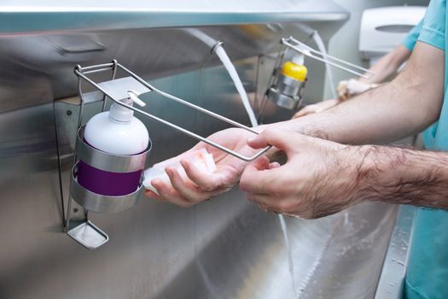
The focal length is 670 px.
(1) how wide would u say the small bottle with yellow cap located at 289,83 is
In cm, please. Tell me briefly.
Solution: Somewhere near 7.5cm.
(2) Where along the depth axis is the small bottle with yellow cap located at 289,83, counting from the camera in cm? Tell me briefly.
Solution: The camera is 174.9cm from the small bottle with yellow cap located at 289,83.
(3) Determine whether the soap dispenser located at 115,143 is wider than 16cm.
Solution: no
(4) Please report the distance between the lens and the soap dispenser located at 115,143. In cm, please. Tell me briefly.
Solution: Around 102.9cm.
